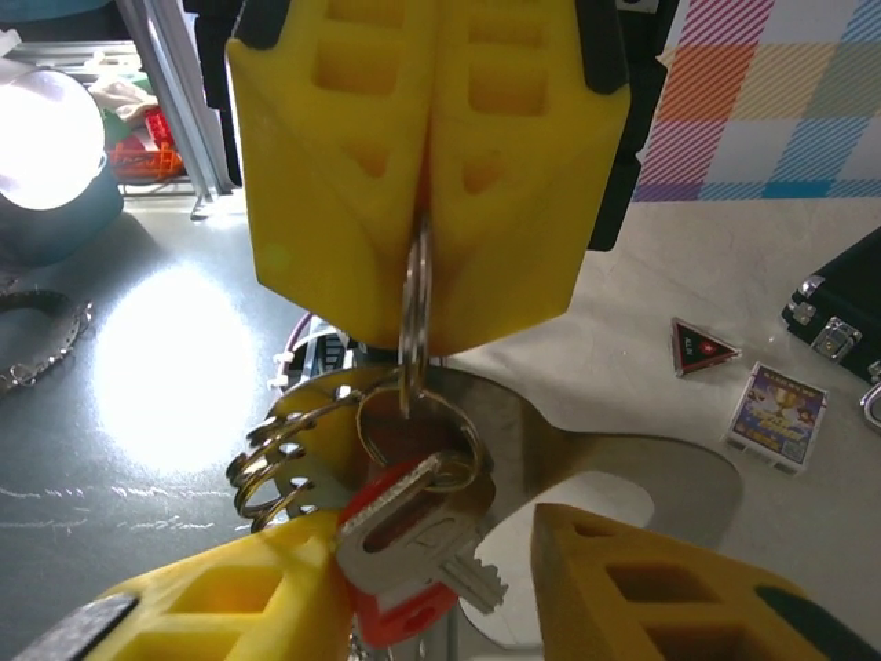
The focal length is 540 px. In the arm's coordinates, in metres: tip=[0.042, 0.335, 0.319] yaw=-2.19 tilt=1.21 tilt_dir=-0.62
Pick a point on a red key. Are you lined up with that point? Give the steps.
Red key: at (395, 616)
Where the gripper would land, going straight down: (442, 536)
Gap right in the image ≈ -0.008 m
Gap up in the image ≈ -0.011 m
Image right, in the arm's axes = (cos(yaw), sin(yaw)) = (cos(-2.19), sin(-2.19)) = (-0.580, -0.814)
Image up, in the arm's axes = (-sin(yaw), cos(yaw)) = (0.814, -0.580)
Move = gap right × image right + gap up × image up = -0.008 × (-0.580, -0.814) + (-0.011) × (0.814, -0.580) = (-0.004, 0.013) m
Goal = tip + move = (0.042, 0.335) + (-0.004, 0.013) = (0.038, 0.348) m
Distance to move = √((-0.004)² + 0.013²) = 0.014 m
Lined up (within 0.02 m)? 0.014 < 0.02, so yes
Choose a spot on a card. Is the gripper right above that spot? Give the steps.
Card: at (778, 416)
Where the gripper would land, going straight down: (442, 536)
Gap right in the image ≈ 0.279 m
Gap up in the image ≈ 0.211 m
Image right, in the arm's axes = (cos(yaw), sin(yaw)) = (cos(-2.19), sin(-2.19)) = (-0.580, -0.814)
Image up, in the arm's axes = (-sin(yaw), cos(yaw)) = (0.814, -0.580)
Move = gap right × image right + gap up × image up = 0.279 × (-0.580, -0.814) + 0.211 × (0.814, -0.580) = (0.010, -0.349) m
Goal = tip + move = (0.042, 0.335) + (0.010, -0.349) = (0.052, -0.014) m
Distance to move = √(0.010² + (-0.349)²) = 0.349 m
Lined up (within 0.02 m)? 0.349 ≥ 0.02, so no
